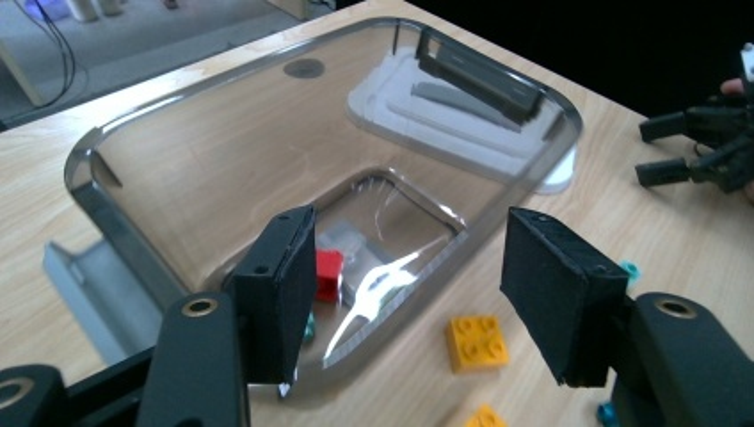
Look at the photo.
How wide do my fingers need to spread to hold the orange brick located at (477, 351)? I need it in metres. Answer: 0.034 m
